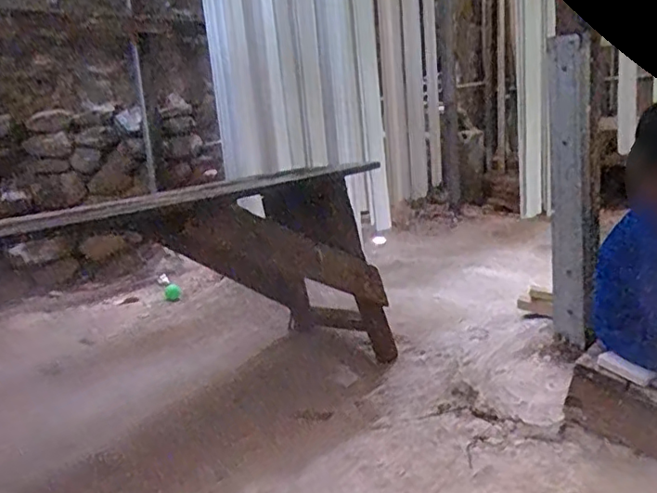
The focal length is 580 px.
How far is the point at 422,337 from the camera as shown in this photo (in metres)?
1.718

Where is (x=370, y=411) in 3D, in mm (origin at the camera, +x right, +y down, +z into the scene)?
(102, 398, 1394)

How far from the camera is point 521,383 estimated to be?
51.38 inches

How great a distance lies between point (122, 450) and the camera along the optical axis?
1360 mm

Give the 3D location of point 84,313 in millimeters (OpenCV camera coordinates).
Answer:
(-968, 266, 2304)

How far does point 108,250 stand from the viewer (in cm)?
249.5

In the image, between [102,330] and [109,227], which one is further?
[109,227]

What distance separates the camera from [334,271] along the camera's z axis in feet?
5.684

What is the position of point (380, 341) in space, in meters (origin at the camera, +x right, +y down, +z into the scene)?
(0.149, 0.274, 1.671)

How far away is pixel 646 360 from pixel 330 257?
87.7 centimetres

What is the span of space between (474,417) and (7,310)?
1.827 m

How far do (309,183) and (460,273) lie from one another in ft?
3.403

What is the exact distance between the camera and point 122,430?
1.452 metres

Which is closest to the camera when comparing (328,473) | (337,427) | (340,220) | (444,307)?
(328,473)

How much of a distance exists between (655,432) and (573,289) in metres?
0.367

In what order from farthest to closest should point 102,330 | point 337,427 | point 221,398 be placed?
1. point 102,330
2. point 221,398
3. point 337,427

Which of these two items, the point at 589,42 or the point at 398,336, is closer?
the point at 589,42

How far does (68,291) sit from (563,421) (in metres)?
2.172

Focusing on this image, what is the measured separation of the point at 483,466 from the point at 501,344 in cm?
43.7

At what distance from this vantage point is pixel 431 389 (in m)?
1.438

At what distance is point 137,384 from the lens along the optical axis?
167.6 centimetres

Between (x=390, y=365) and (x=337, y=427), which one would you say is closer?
(x=337, y=427)

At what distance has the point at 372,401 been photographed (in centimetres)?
144.6
